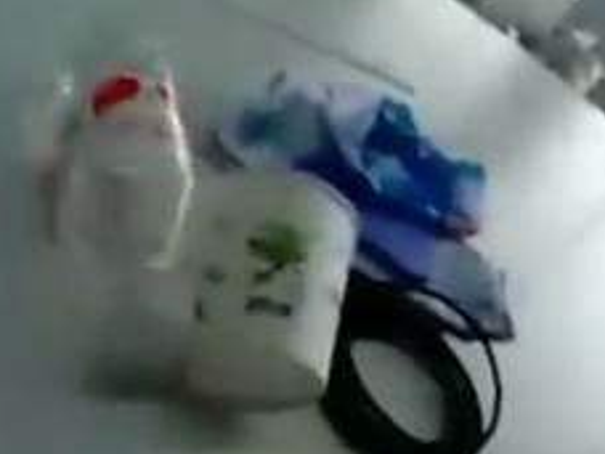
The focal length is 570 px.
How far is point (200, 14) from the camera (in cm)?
39.9
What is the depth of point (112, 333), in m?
0.208
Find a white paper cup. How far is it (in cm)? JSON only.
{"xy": [274, 234], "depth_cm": 20.9}
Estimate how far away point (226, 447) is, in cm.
21.2
